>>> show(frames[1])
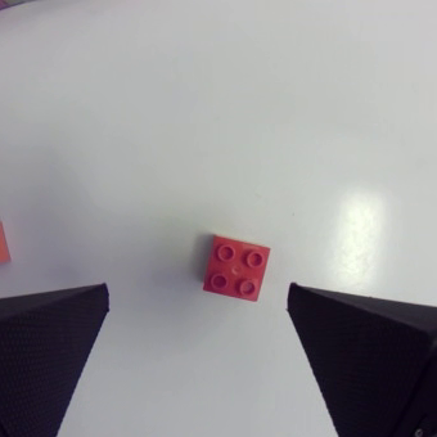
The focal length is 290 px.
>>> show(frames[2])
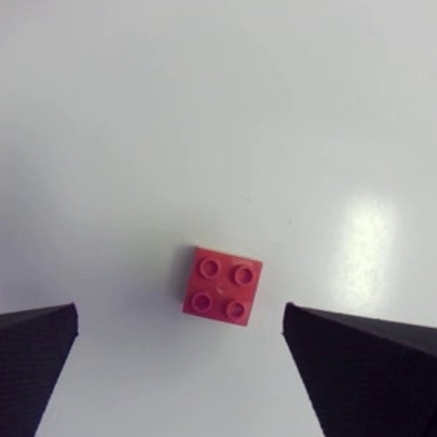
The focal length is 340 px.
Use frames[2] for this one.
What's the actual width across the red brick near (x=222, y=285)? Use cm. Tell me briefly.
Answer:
Best guess: 3.2 cm.
